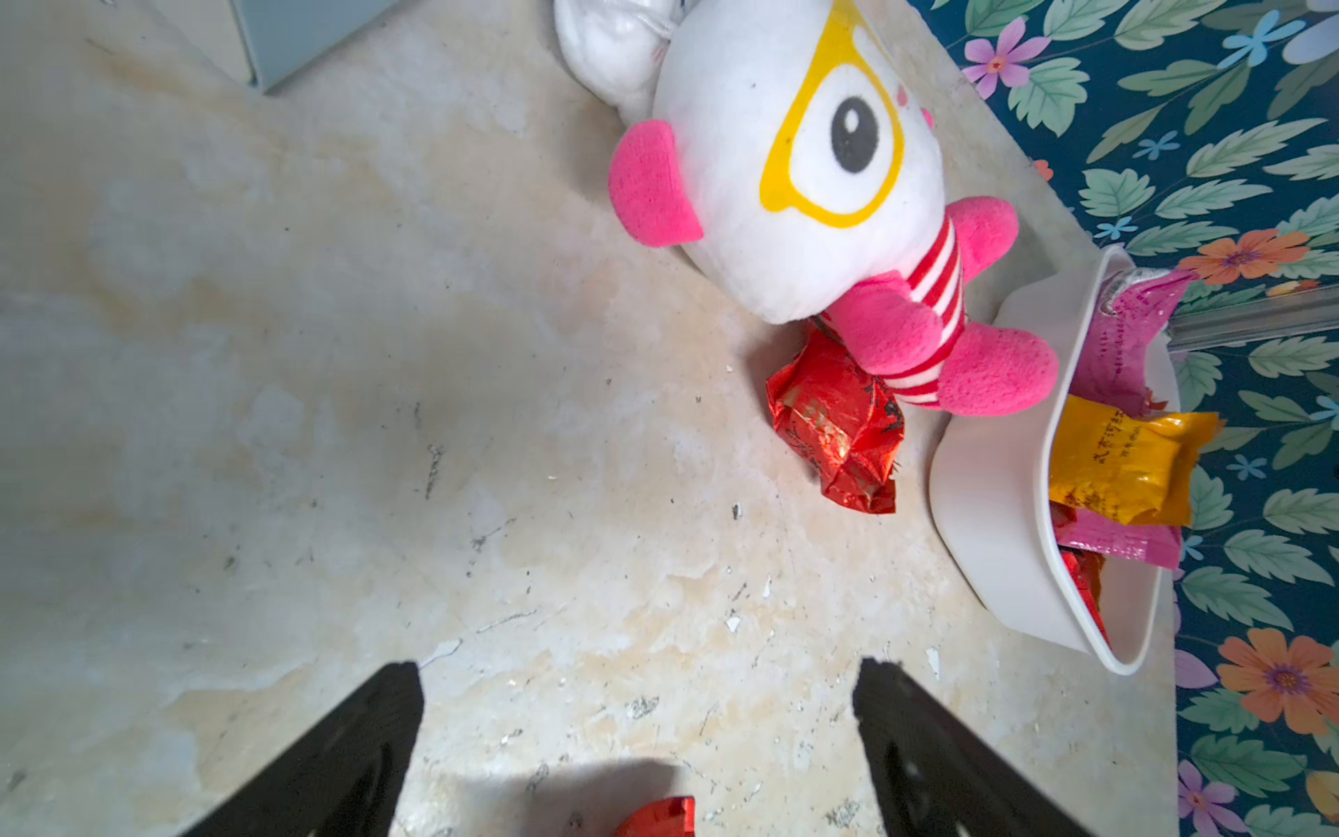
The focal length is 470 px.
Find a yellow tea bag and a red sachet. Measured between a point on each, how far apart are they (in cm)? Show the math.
Yellow tea bag: pixel (1123, 463), depth ~ 22.6 cm
Red sachet: pixel (834, 408), depth ~ 20.8 cm
Difference in the image plane ~ 15.0 cm
Depth difference = 22.6 - 20.8 = 1.8 cm
Straight-line distance = sqrt(difference in the image plane**2 + depth difference**2) = sqrt(15.0**2 + 1.8**2) = 15.1 cm
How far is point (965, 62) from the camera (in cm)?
39.3
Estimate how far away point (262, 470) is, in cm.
13.2
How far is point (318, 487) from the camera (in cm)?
13.8
